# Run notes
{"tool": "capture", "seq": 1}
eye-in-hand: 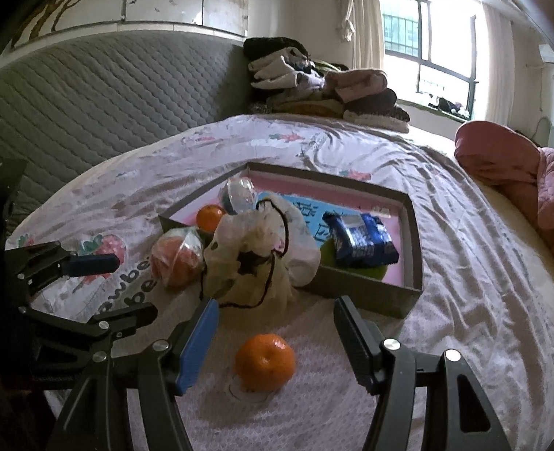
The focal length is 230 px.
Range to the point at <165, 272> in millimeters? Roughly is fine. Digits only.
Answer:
167
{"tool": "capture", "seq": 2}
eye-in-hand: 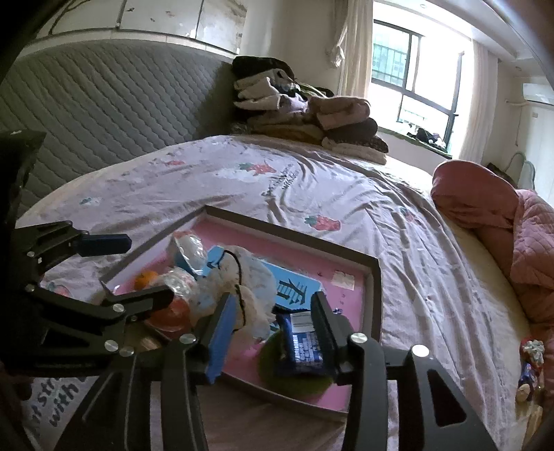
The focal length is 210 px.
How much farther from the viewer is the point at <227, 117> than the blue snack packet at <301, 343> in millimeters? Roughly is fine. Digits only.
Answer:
1014
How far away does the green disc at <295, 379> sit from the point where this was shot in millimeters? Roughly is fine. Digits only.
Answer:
147
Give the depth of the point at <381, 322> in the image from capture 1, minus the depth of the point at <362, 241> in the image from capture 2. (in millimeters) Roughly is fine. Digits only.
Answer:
-206
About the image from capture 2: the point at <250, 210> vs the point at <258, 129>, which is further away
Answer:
point at <258, 129>
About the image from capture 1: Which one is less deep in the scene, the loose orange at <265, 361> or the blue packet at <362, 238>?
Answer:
loose orange
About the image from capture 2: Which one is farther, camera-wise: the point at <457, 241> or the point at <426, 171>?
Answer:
point at <426, 171>
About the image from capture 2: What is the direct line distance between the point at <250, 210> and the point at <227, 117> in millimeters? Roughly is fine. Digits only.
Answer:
1085
